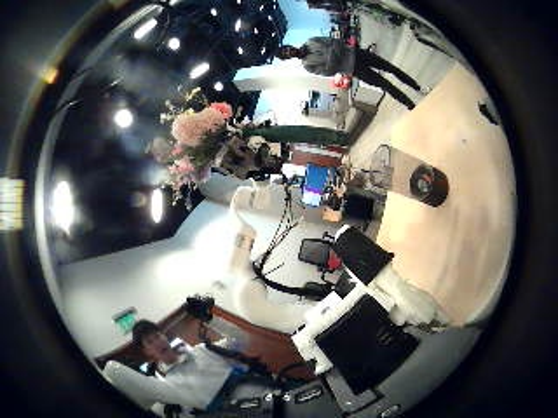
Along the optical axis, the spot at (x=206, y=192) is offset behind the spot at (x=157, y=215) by 3 feet.
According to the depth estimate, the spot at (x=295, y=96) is 11 feet from the camera.
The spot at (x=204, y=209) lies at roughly 9 feet from the camera.
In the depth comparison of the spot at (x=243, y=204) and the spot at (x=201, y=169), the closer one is the spot at (x=201, y=169).
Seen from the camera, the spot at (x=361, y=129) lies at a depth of 8 feet.
